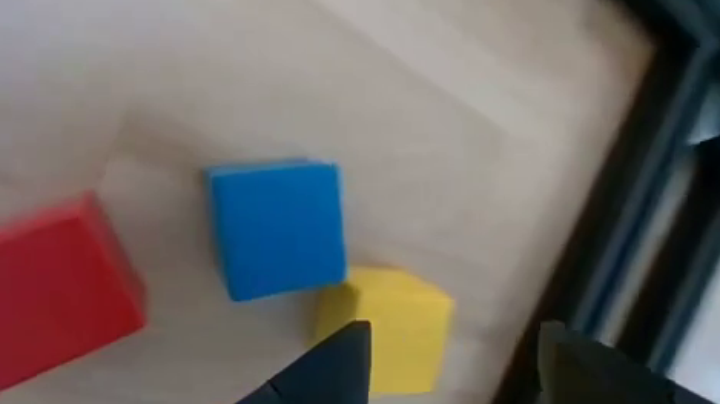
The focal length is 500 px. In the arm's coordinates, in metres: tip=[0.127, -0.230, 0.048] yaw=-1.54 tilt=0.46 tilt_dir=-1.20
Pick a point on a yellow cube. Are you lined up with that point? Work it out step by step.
Yellow cube: at (383, 295)
Spot straight below the gripper: (398, 301)
Offset right in the picture ≈ -0.005 m
Offset up in the picture ≈ 0.002 m
Picture right, in the arm's axes = (cos(yaw), sin(yaw)) = (cos(-1.54), sin(-1.54)) = (0.031, -1.000)
Picture up, in the arm's axes = (-sin(yaw), cos(yaw)) = (1.000, 0.031)
Move = offset right × picture right + offset up × picture up = -0.005 × (0.031, -1.000) + 0.002 × (1.000, 0.031) = (0.002, 0.005) m
New position = tip + move = (0.127, -0.230) + (0.002, 0.005) = (0.129, -0.225) m
Distance to move = √(0.002² + 0.005²) = 0.005 m
Lined up (within 0.02 m)? 0.005 < 0.02, so yes
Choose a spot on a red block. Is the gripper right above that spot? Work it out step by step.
Red block: at (31, 288)
Spot straight below the gripper: (398, 301)
Offset right in the picture ≈ -0.081 m
Offset up in the picture ≈ 0.013 m
Picture right, in the arm's axes = (cos(yaw), sin(yaw)) = (cos(-1.54), sin(-1.54)) = (0.031, -1.000)
Picture up, in the arm's axes = (-sin(yaw), cos(yaw)) = (1.000, 0.031)
Move = offset right × picture right + offset up × picture up = -0.081 × (0.031, -1.000) + 0.013 × (1.000, 0.031) = (0.010, 0.081) m
New position = tip + move = (0.127, -0.230) + (0.010, 0.081) = (0.137, -0.149) m
Distance to move = √(0.010² + 0.081²) = 0.082 m
Lined up (within 0.02 m)? 0.082 ≥ 0.02, so no
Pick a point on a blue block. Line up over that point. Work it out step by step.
Blue block: at (277, 220)
Spot straight below the gripper: (398, 301)
Offset right in the picture ≈ -0.031 m
Offset up in the picture ≈ 0.024 m
Picture right, in the arm's axes = (cos(yaw), sin(yaw)) = (cos(-1.54), sin(-1.54)) = (0.031, -1.000)
Picture up, in the arm's axes = (-sin(yaw), cos(yaw)) = (1.000, 0.031)
Move = offset right × picture right + offset up × picture up = -0.031 × (0.031, -1.000) + 0.024 × (1.000, 0.031) = (0.023, 0.032) m
New position = tip + move = (0.127, -0.230) + (0.023, 0.032) = (0.150, -0.198) m
Distance to move = √(0.023² + 0.032²) = 0.039 m
Lined up already (within 0.02 m)? 0.039 ≥ 0.02, so no
